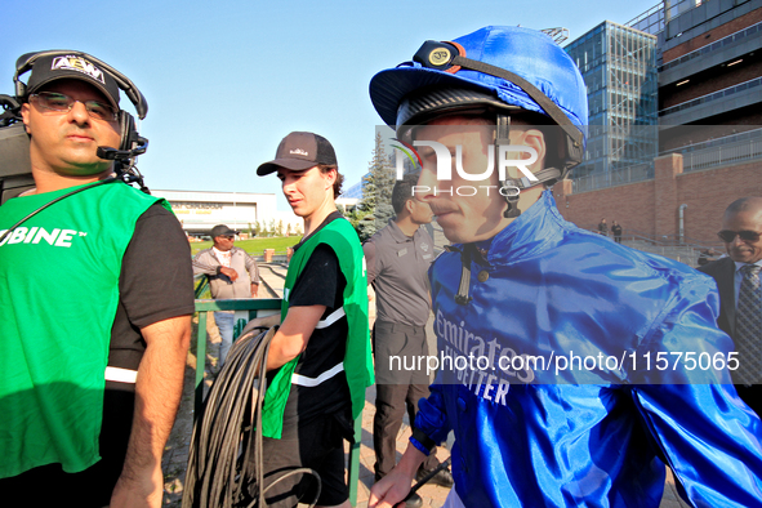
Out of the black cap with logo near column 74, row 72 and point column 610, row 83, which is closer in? Point column 610, row 83
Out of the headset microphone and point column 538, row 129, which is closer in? Point column 538, row 129
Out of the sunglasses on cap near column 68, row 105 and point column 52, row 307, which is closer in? Point column 52, row 307
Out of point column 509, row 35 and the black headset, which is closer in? Point column 509, row 35
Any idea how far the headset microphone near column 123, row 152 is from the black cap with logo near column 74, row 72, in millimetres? 141 mm
